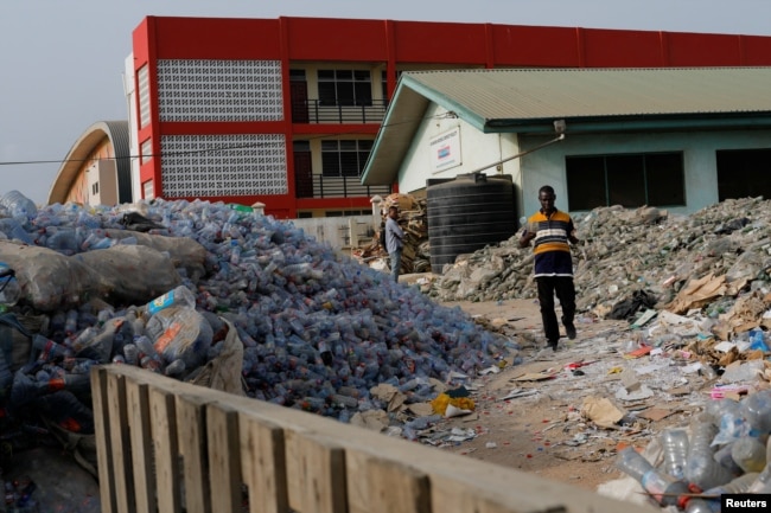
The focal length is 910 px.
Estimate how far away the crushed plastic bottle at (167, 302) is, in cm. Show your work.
Edges: (145, 306), (195, 296)
Actual size ≈ 36.2 cm
Size in pixels = sqrt((195 - 145)^2 + (306 - 296)^2) = 51 px
Depth = focal length * actual size / size in pixels = 910 * 36.2 / 51 = 645.9 cm
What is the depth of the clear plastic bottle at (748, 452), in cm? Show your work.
Edges: (748, 435), (748, 472)
Actual size ≈ 17.1 cm
Size in pixels = 472 - 435 = 37 px
Depth = focal length * actual size / size in pixels = 910 * 17.1 / 37 = 420.6 cm
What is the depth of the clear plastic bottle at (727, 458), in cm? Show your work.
Edges: (726, 444), (736, 476)
Actual size ≈ 15.8 cm
Size in pixels = sqrt((736 - 726)^2 + (476 - 444)^2) = 34 px
Depth = focal length * actual size / size in pixels = 910 * 15.8 / 34 = 422.9 cm
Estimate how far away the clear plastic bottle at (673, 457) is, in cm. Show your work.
Edges: (674, 428), (678, 479)
Actual size ≈ 25.1 cm
Size in pixels = sqrt((678 - 674)^2 + (479 - 428)^2) = 51 px
Depth = focal length * actual size / size in pixels = 910 * 25.1 / 51 = 447.9 cm
